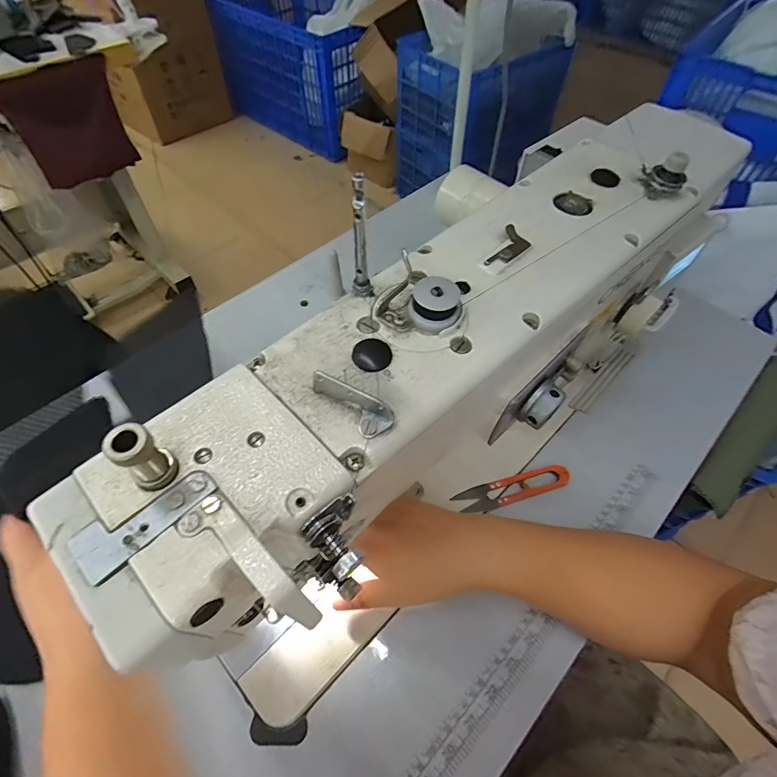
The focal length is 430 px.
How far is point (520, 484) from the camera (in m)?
0.415
